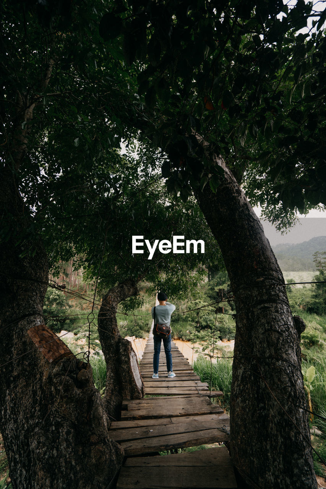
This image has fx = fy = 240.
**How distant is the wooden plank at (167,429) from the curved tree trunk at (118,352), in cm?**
141.8 cm

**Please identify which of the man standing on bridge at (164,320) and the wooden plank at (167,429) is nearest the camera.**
the wooden plank

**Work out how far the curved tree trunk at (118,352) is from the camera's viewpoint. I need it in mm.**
3970 mm

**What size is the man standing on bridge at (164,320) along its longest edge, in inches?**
62.6 in

